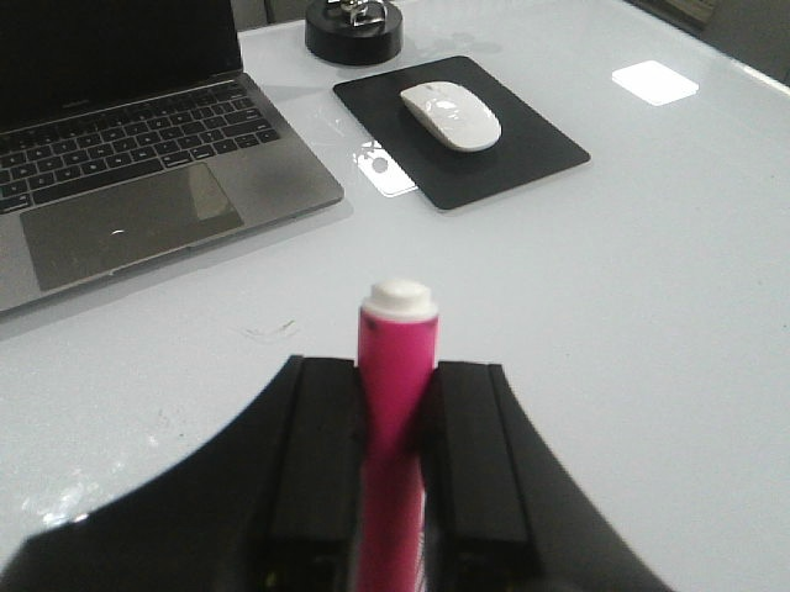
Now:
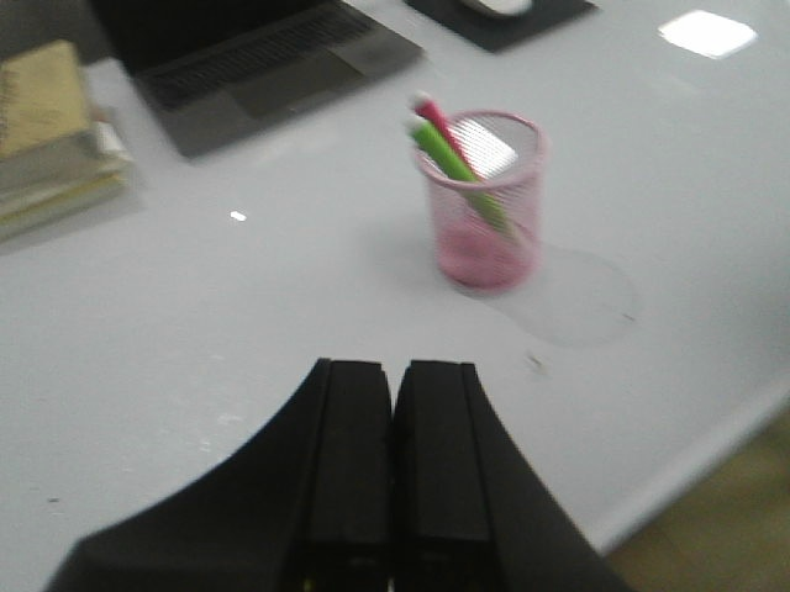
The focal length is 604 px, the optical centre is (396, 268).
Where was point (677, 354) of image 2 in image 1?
out of view
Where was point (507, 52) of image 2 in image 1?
[463, 212]
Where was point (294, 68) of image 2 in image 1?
[142, 187]
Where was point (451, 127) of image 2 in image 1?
hidden
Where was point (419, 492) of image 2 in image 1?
on the gripper
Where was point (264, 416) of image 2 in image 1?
out of view
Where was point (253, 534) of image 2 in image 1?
on the gripper
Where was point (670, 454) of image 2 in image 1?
out of view
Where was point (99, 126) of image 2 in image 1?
out of view
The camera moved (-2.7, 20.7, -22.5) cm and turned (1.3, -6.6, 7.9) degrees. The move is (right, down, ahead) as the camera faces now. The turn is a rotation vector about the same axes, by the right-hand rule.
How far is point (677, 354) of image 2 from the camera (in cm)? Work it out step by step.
Same point in image 1: out of view, so can't triangulate
Depth ≈ 39.0 cm
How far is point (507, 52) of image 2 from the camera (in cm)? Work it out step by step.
Same point in image 1: (463, 212)
Lens distortion: small
Without the rotation = (463, 212) rotated by (-1.3, 6.6, -7.9) degrees = (527, 211)
Parallax in y = 211 - 52 = 159 px
Pixels from centre = 211 - 268 = -57 px
Depth = (focal length × move down - pixels from centre × move ahead) / parallax = (604 × 20.7 - (-57) × (-22.5)) / 159 = (12502.8 - 1282.5) / 159 = 11220.3 / 159 = 70.6 cm
